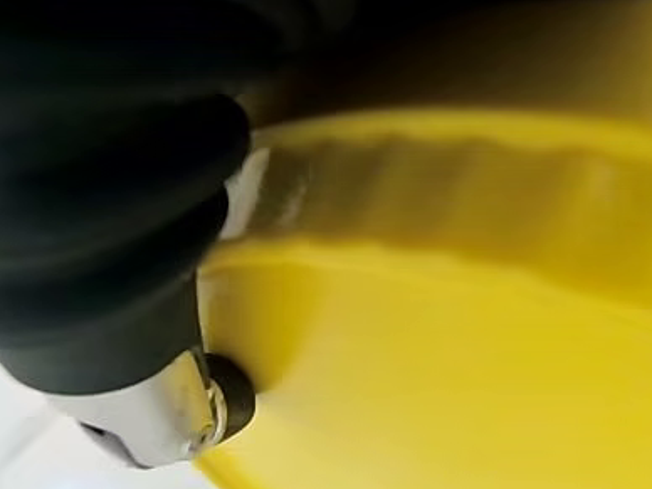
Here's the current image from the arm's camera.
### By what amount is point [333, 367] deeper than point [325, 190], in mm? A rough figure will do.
40 mm

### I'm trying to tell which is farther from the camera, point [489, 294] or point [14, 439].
point [14, 439]

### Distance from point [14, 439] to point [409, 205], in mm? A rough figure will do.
380 mm

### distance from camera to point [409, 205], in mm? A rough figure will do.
61 mm

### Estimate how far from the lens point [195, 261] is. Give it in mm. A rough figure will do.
71 mm

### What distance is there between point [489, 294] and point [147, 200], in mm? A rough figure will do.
48 mm

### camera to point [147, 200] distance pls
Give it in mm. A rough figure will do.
59 mm

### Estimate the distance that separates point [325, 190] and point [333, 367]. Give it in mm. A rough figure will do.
52 mm

